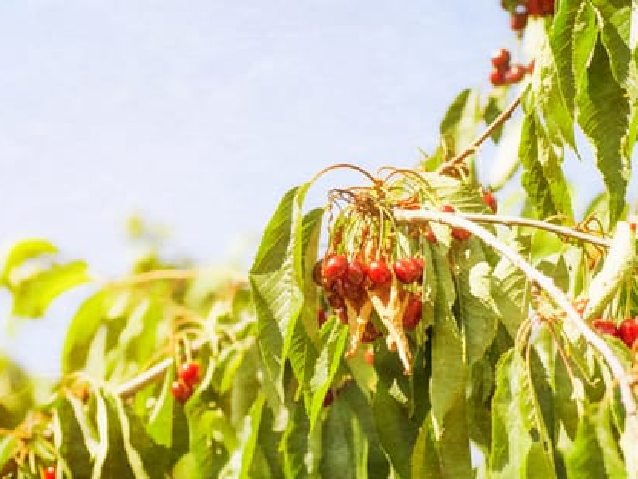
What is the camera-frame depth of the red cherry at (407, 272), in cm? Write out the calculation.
Edge pixels: (393, 270), (422, 270)
Physical size across the view ~ 5.2 cm
Size in pixels = 422 - 393 = 29 px
Focal length ~ 1150 px
Depth = focal length * physical size / size in pixels = 1150 * 5.2 / 29 = 206.2 cm
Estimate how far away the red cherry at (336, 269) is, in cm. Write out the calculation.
Edge pixels: (320, 267), (347, 267)
Physical size across the view ~ 4.7 cm
Size in pixels = 347 - 320 = 27 px
Depth = focal length * physical size / size in pixels = 1150 * 4.7 / 27 = 200.2 cm
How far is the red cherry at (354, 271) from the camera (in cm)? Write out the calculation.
Edge pixels: (355, 260), (355, 285)
Physical size across the view ~ 4.5 cm
Size in pixels = 285 - 260 = 25 px
Depth = focal length * physical size / size in pixels = 1150 * 4.5 / 25 = 207.0 cm
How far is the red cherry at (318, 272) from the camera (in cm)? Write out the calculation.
Edge pixels: (318, 260), (318, 285)
Physical size across the view ~ 4.4 cm
Size in pixels = 285 - 260 = 25 px
Depth = focal length * physical size / size in pixels = 1150 * 4.4 / 25 = 202.4 cm
